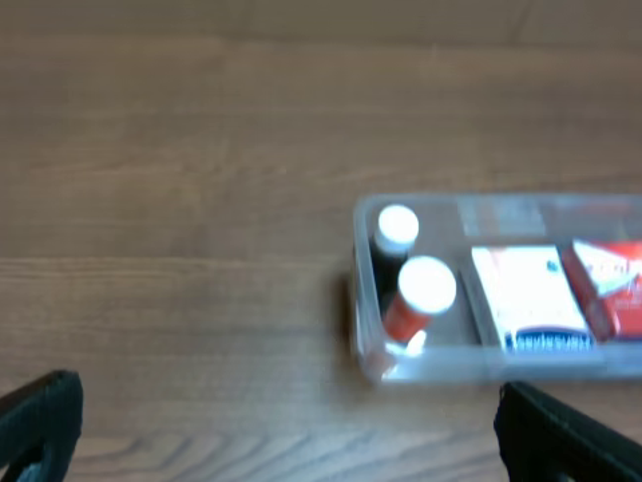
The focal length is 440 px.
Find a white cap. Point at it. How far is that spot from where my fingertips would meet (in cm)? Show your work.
Where the fingertips would meet: at (283, 396), depth ~ 9.5 cm
White cap: at (427, 280), depth ~ 26.2 cm
Ahead = object depth - fingertip depth = 26.2 - 9.5 = 16.7 cm
Right of the fingertips ~ 8.5 cm
Down from the fingertips ~ -1.1 cm
Straight-line distance = sqrt(ahead**2 + right**2 + down**2) = sqrt(16.7**2 + 8.5**2 + (-1.1)**2) = 18.8 cm
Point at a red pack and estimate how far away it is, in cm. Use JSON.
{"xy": [635, 308], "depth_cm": 33.9}
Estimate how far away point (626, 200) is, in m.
0.357
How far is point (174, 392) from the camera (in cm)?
35.2
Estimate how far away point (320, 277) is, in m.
0.419
